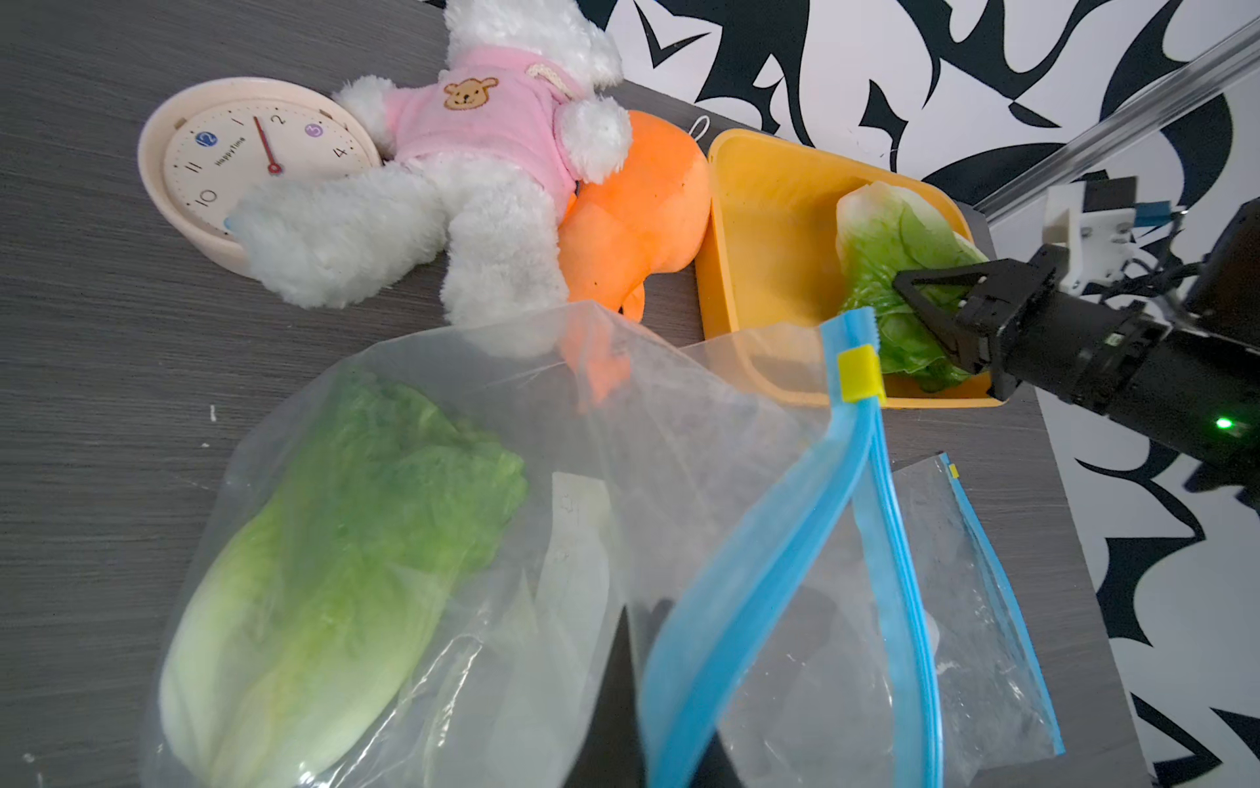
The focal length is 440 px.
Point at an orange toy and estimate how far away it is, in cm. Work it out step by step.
Pixel: (636, 220)
Edge pixels: (594, 300), (686, 134)
Size in pixels = sqrt((686 - 594)**2 + (300 - 134)**2) = 190 px
Physical size ~ 14.4 cm
Distance = focal length * physical size / size in pixels = 440 * 14.4 / 190 = 33.3 cm
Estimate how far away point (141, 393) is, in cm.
25.3
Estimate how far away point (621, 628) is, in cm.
8.3
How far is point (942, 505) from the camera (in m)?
0.47
